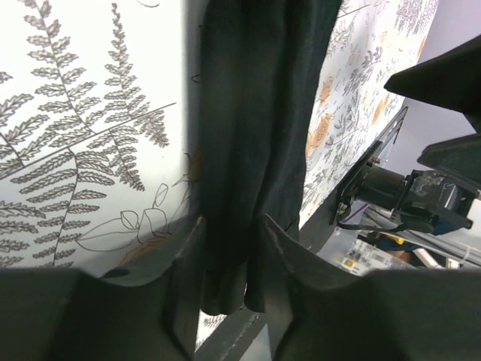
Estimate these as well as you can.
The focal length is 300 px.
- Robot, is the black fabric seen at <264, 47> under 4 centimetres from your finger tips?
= Nope.
